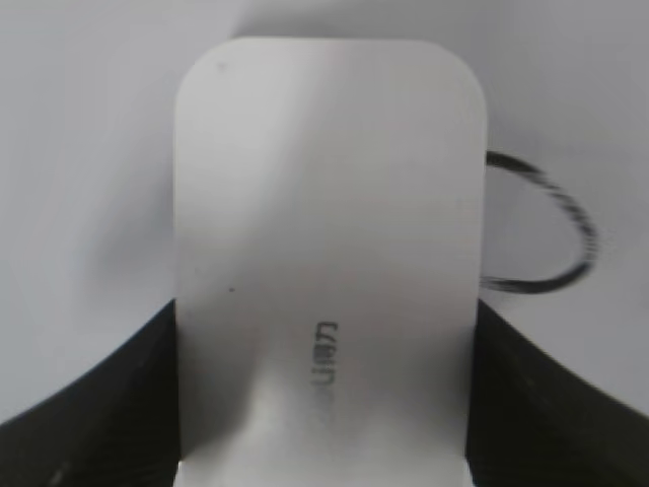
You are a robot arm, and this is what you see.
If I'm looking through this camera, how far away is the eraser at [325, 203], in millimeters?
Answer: 94 mm
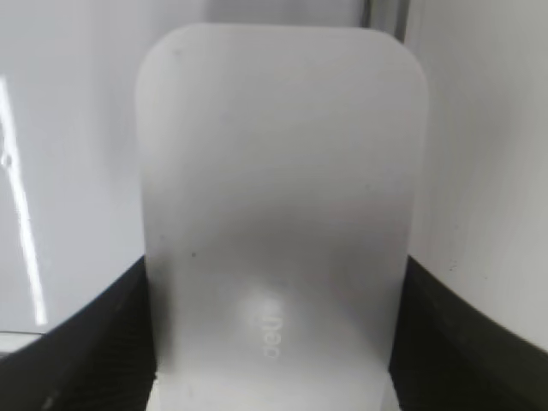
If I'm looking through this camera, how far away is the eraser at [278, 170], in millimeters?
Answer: 90 mm
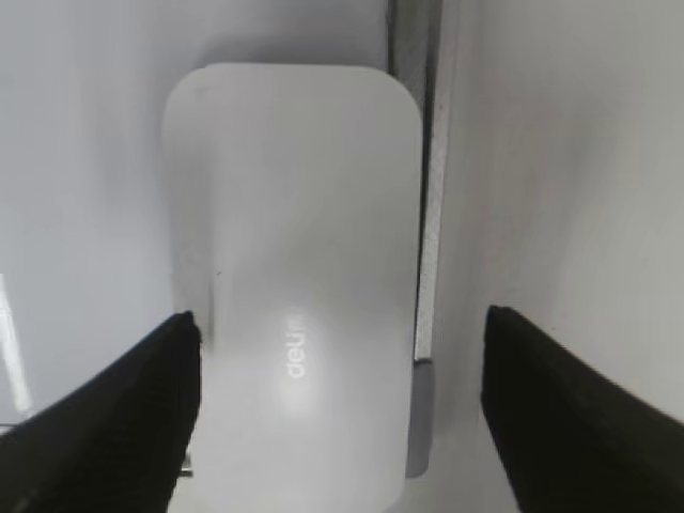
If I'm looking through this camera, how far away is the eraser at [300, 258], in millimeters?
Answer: 136 mm
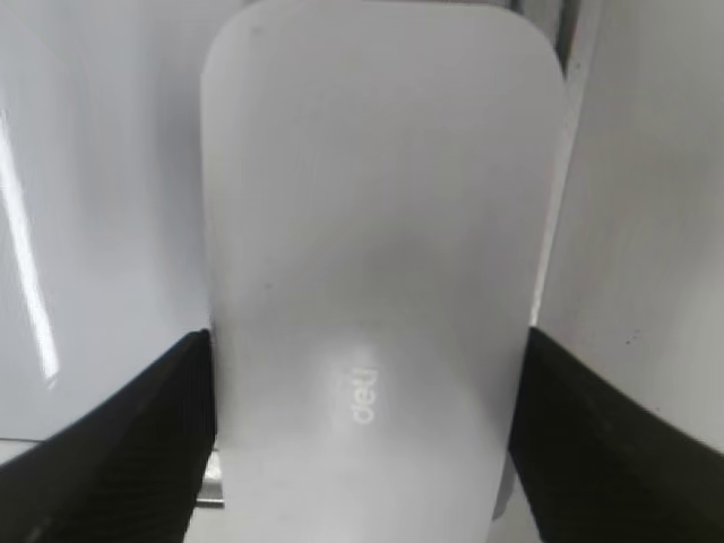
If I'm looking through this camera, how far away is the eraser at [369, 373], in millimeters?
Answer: 106 mm
